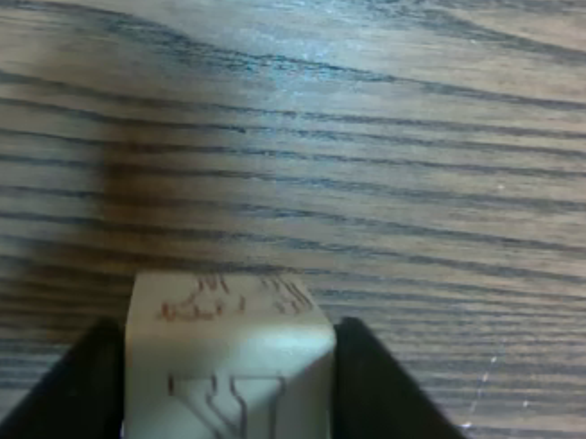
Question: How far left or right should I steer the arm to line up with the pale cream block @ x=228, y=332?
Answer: Right by 0.2 cm

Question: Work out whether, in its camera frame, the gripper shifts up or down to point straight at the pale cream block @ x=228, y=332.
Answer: Up

